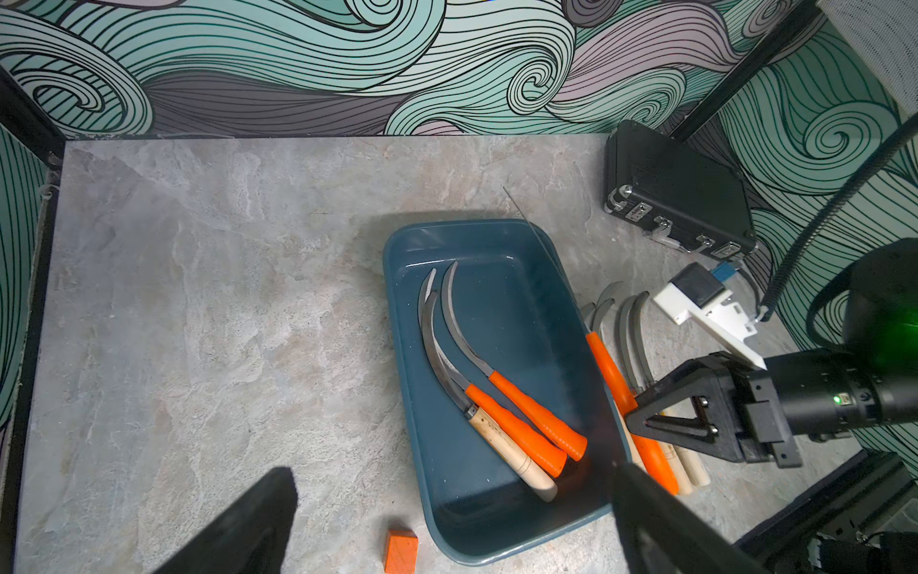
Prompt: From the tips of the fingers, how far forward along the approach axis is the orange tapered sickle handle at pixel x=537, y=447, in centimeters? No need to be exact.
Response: ~21 cm

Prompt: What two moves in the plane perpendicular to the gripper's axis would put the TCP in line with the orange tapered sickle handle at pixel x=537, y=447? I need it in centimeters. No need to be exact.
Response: right 10 cm, then down 25 cm

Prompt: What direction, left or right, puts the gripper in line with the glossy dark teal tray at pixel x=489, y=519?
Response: right

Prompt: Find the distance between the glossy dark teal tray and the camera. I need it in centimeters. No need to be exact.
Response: ~36 cm

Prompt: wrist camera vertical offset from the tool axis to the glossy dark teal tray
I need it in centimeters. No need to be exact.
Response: down 28 cm

